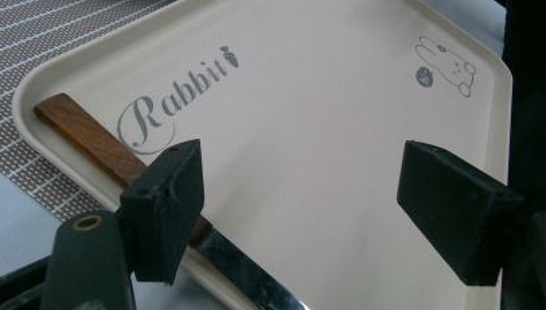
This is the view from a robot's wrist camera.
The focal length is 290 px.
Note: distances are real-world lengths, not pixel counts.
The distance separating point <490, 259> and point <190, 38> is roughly 200 mm.
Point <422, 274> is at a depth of 172 mm.
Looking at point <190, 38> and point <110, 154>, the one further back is point <190, 38>.
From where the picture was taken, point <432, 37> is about 328 mm away.
